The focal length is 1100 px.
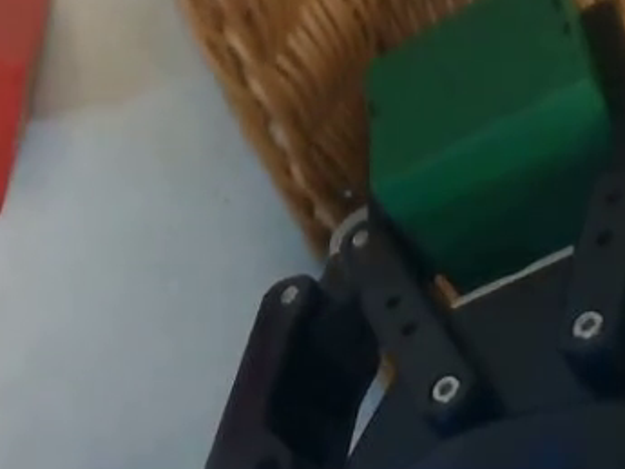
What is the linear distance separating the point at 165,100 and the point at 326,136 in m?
0.065

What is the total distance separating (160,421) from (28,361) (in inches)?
2.10

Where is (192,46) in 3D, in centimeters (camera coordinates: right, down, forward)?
(-3.4, -5.3, 31.5)

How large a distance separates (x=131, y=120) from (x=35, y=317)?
8.5 cm

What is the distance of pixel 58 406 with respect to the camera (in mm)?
397

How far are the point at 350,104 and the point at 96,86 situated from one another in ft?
0.259

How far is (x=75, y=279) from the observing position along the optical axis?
36.3 centimetres

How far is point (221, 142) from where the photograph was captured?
1.100 feet

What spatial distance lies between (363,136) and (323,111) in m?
0.015

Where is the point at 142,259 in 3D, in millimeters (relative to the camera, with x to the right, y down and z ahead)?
(-55, 8, 360)

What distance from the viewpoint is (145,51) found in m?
0.316

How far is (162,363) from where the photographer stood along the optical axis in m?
0.388

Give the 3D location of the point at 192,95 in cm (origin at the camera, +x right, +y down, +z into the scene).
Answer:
(-3.5, -4.1, 32.5)

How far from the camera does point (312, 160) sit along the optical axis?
0.278m

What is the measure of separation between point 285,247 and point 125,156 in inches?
2.37

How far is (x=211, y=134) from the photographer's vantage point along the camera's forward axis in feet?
1.093

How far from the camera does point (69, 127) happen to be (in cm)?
32.9

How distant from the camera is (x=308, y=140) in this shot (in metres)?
0.277
